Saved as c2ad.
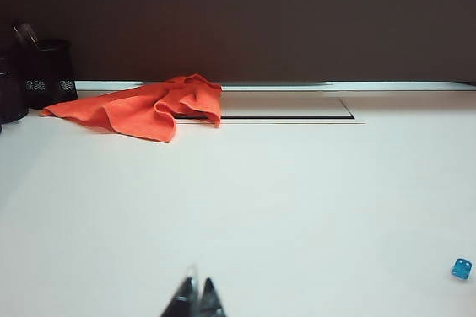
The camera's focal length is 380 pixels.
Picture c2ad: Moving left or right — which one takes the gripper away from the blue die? left
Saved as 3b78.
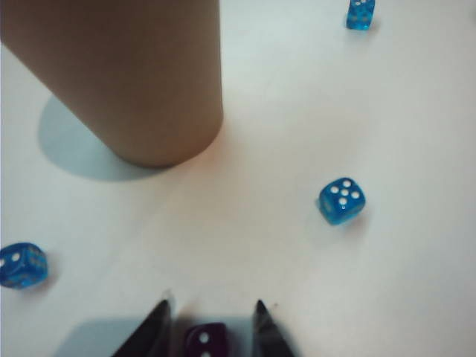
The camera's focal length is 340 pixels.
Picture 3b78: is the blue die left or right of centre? left
